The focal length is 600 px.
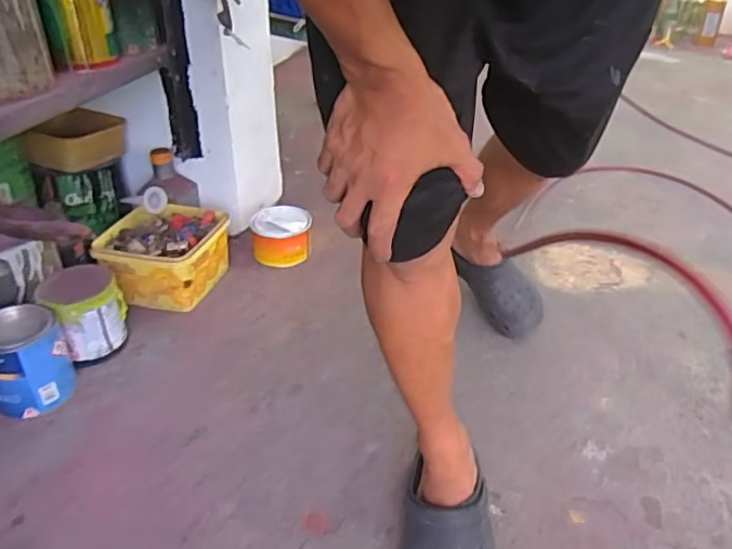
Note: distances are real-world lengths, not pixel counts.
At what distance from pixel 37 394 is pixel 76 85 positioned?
18.75 inches

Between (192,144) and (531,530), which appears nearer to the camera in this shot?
(531,530)

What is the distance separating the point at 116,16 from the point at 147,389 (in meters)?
0.627

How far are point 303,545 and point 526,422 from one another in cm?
37.4

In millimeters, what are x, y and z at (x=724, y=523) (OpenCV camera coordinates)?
(486, 335, 796)

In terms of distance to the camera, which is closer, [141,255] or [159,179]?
[141,255]

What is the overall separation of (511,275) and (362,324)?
0.973ft

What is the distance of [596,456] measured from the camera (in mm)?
892

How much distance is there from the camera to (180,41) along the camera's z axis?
45.28 inches

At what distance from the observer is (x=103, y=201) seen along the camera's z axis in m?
1.259

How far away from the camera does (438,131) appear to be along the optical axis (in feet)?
1.555

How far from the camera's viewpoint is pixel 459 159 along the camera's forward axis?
0.500 metres

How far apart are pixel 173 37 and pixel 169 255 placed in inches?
16.00

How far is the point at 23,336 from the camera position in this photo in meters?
0.941

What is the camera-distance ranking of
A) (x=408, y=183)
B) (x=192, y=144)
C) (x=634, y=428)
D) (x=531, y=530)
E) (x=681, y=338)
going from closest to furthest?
(x=408, y=183), (x=531, y=530), (x=634, y=428), (x=681, y=338), (x=192, y=144)

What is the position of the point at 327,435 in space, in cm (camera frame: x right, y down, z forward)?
(-5.2, 23.7, 93.5)

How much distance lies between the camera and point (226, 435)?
93.7 cm

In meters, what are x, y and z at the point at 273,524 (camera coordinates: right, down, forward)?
(-0.114, 0.319, 0.830)

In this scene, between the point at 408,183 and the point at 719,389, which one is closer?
the point at 408,183

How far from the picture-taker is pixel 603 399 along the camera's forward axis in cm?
99.1

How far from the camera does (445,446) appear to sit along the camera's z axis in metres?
0.741

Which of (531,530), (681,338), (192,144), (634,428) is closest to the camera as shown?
(531,530)

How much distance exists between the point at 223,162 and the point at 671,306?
0.965 m
